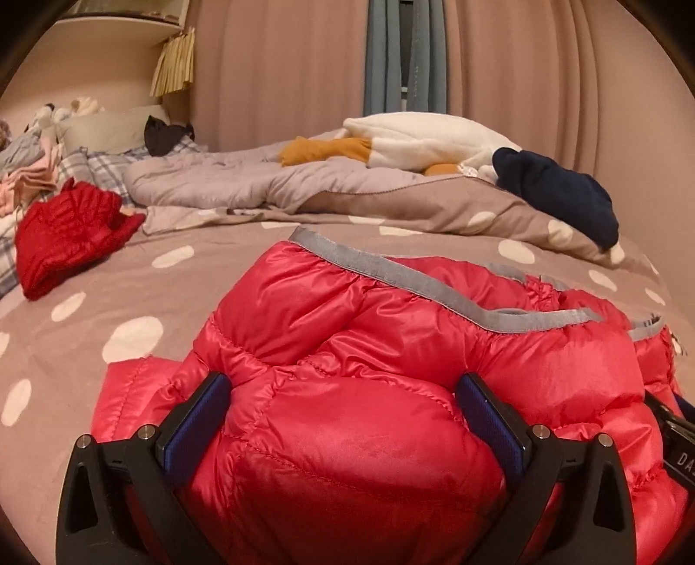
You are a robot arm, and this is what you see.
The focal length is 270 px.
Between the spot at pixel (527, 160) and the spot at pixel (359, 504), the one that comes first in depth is the spot at pixel (359, 504).
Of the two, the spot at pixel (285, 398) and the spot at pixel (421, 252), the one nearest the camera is the spot at pixel (285, 398).
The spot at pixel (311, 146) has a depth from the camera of 63.9 centimeters.
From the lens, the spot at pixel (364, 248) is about 34.9 centimeters away.
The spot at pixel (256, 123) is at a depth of 113.1 centimeters.
